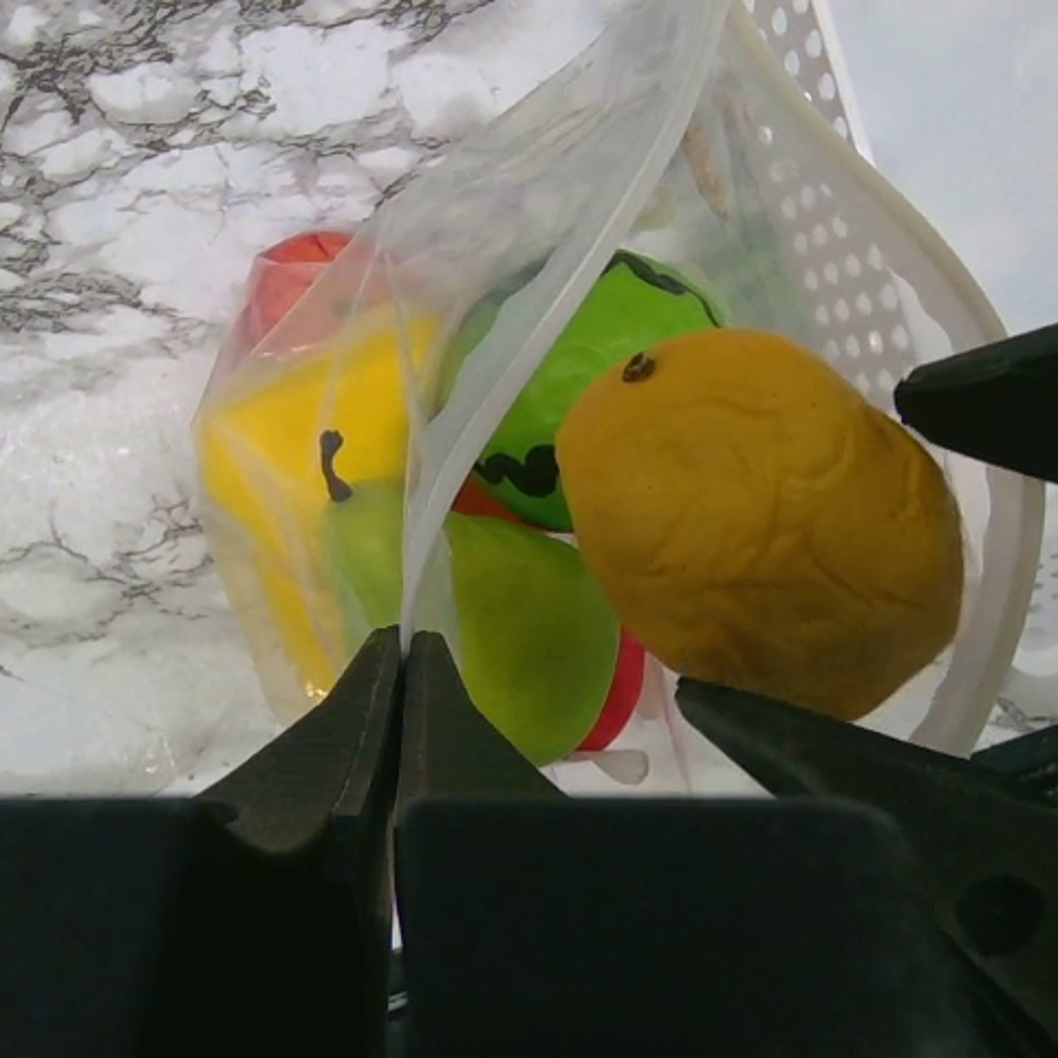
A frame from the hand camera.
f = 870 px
Seen from the camera, does the yellow fruit @ [765, 527] have to move closer or farther to get over to the green fruit @ [640, 303]?
a: farther
b: closer
a
Would the gripper, opening to 20 cm, be wide enough for the yellow fruit @ [765, 527]?
a: No
b: Yes
b
Measured from the camera, is the green pear @ [536, 618] farther or closer than the yellow fruit @ [765, 527]?
a: farther
b: closer
a
Find the green pear @ [536, 618] in the image. Is the yellow fruit @ [765, 527] to the right or left of it?
a: right
b: left
a
